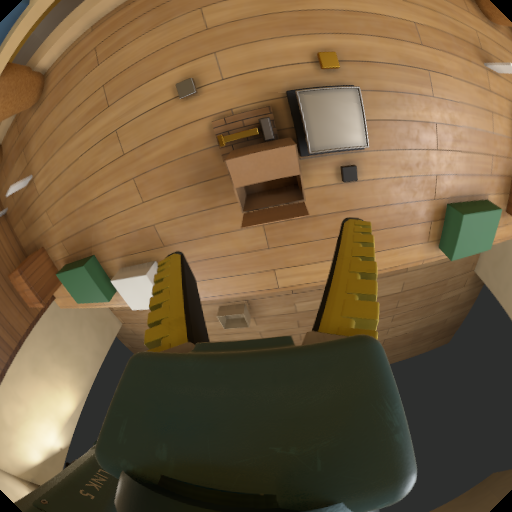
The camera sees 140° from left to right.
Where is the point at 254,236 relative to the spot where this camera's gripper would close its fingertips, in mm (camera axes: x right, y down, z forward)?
(-9, -60, 530)

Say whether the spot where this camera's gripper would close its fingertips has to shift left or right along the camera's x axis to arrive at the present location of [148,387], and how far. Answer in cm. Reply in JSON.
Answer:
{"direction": "left", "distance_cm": 3.4}

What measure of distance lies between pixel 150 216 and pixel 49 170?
58.6cm

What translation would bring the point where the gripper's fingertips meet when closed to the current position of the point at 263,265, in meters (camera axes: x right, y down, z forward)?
(0.022, 0.036, 0.594)

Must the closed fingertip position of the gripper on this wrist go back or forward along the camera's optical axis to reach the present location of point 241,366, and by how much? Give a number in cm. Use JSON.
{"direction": "back", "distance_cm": 9.4}

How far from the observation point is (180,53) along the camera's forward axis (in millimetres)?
349

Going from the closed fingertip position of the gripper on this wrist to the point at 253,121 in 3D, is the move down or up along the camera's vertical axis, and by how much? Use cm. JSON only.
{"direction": "up", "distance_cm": 34.4}

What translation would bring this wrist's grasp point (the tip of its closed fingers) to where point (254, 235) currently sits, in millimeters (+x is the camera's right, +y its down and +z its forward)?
(-9, -63, 528)

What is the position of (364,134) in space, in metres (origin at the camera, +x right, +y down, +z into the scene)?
(0.265, -0.297, 0.402)

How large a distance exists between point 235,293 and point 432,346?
4.097 m

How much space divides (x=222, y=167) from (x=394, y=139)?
517 millimetres

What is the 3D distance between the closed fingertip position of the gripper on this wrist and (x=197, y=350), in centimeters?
9.1

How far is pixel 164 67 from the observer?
14.61 inches

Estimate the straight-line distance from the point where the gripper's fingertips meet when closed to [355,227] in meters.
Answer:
0.063

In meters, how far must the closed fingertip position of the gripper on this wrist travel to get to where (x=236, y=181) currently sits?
0.355

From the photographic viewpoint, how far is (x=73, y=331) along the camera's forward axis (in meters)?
1.693

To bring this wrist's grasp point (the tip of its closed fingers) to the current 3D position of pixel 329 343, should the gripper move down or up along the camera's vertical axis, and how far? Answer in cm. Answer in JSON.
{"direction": "down", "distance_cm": 2.4}

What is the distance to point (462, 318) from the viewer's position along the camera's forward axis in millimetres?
2186

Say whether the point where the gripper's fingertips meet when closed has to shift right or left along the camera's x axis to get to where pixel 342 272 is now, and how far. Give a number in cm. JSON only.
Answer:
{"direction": "right", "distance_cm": 3.2}

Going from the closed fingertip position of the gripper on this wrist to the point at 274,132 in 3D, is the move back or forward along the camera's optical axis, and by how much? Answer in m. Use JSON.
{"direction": "forward", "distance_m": 0.334}
